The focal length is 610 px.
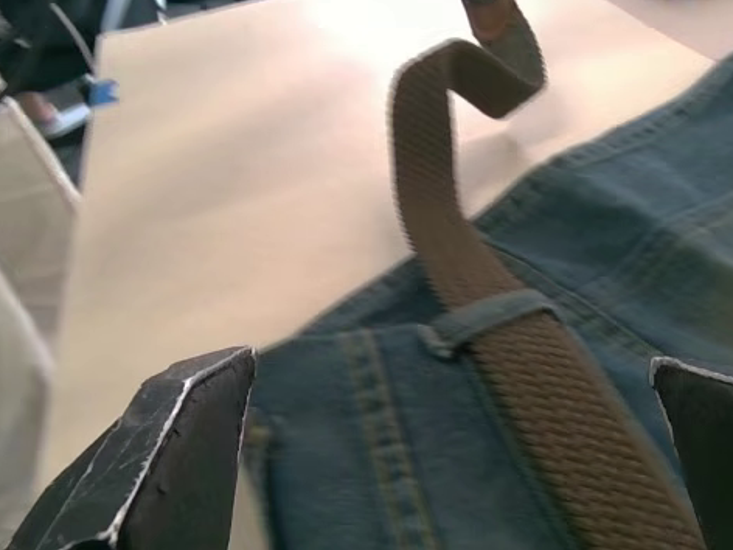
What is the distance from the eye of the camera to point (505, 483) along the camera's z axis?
0.175 metres

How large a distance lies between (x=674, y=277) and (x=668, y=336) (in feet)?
0.103

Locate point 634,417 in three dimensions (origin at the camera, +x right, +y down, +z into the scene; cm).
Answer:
(8.7, 4.6, 19.1)

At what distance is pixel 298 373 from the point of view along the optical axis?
0.707 ft

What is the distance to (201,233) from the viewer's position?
1.047 feet

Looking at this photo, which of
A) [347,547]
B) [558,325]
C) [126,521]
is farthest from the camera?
[558,325]

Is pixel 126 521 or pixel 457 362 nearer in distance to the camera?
pixel 126 521

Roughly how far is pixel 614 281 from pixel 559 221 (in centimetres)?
4.3

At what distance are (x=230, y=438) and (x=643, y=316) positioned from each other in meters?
0.183

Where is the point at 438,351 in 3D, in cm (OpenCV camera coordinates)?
(2.5, 2.7, 20.9)

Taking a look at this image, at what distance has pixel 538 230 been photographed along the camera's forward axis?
0.269m

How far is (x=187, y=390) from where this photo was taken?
78 millimetres

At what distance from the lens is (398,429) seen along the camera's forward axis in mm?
192

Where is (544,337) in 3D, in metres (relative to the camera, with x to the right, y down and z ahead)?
(0.060, 0.021, 0.202)

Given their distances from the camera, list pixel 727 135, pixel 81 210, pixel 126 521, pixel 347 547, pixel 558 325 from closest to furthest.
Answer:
1. pixel 126 521
2. pixel 347 547
3. pixel 558 325
4. pixel 727 135
5. pixel 81 210

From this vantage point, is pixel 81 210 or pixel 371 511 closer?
pixel 371 511

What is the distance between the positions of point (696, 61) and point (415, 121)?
0.666 ft

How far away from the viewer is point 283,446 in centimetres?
19.7

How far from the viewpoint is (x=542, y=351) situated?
0.198 m

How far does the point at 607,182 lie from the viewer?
0.282m

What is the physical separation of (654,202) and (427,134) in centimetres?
10.7

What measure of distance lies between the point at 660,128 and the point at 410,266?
158 mm

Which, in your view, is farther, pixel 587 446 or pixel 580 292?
pixel 580 292
